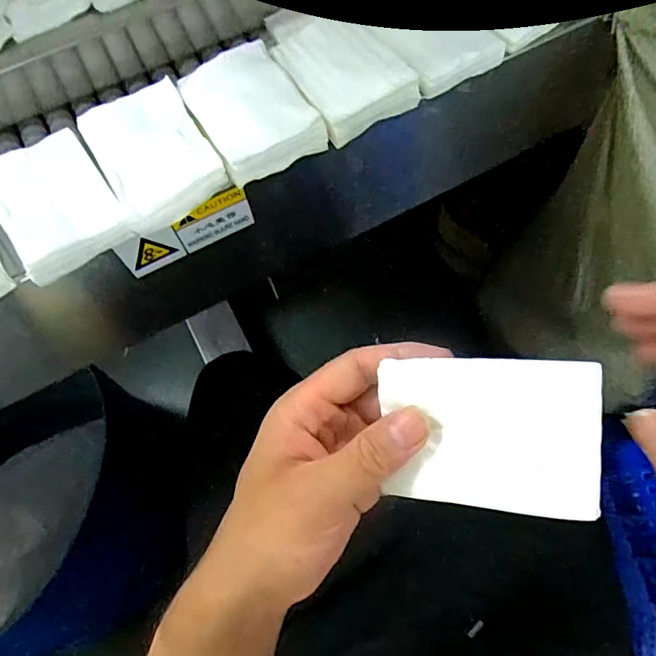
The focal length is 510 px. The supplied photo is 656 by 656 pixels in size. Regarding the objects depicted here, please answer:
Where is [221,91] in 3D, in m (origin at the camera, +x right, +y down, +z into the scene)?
(-0.077, -0.170, 0.367)

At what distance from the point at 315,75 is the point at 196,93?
8.7cm

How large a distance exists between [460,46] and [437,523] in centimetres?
42.5

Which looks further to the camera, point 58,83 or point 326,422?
point 58,83

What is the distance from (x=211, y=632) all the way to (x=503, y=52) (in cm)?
42.5

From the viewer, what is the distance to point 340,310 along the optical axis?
3.872 ft

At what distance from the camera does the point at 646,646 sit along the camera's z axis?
73.9 centimetres

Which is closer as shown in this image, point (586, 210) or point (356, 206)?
point (586, 210)

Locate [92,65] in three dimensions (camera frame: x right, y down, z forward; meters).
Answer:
(-0.232, -0.258, 0.503)

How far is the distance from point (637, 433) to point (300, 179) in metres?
0.89

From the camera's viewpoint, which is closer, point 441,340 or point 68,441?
point 68,441

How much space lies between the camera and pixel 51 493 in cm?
76.0

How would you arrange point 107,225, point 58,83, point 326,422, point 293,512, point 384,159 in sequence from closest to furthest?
point 293,512 → point 326,422 → point 107,225 → point 58,83 → point 384,159

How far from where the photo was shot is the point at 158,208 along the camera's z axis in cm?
34.0

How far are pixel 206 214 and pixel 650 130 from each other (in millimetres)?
392

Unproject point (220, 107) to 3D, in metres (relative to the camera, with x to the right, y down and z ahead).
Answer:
(-0.077, -0.157, 0.362)

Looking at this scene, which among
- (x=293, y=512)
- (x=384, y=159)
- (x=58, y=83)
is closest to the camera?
(x=293, y=512)

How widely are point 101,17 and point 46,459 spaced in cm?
61.9

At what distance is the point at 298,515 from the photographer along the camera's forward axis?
0.759 feet

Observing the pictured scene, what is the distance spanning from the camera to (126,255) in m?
0.37

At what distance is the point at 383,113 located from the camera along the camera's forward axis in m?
0.37

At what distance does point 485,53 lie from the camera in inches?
14.96

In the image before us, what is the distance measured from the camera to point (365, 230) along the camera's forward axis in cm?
109.1
